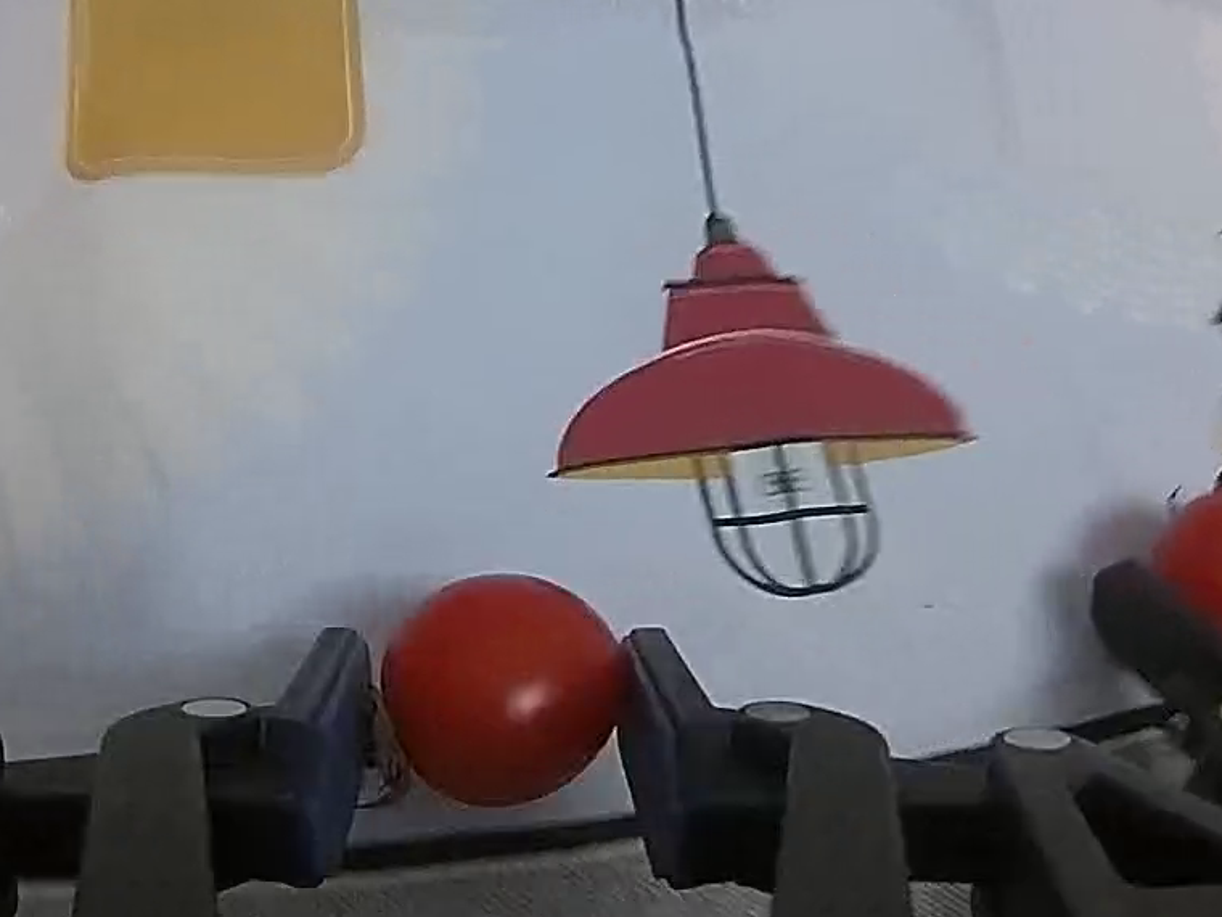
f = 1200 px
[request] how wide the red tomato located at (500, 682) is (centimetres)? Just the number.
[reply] 3.0
